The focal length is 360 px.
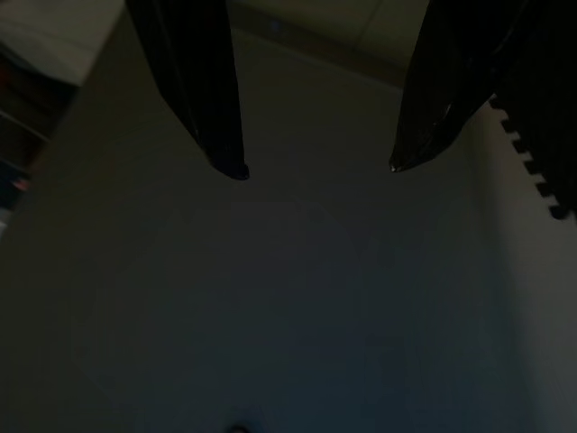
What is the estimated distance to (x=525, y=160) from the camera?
74.0cm

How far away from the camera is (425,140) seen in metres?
0.090

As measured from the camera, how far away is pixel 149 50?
0.068 metres

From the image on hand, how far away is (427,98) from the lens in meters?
0.087

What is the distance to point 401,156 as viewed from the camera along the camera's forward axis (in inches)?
4.33

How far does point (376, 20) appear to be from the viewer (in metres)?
0.846

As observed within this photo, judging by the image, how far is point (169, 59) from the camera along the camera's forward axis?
6.8 centimetres
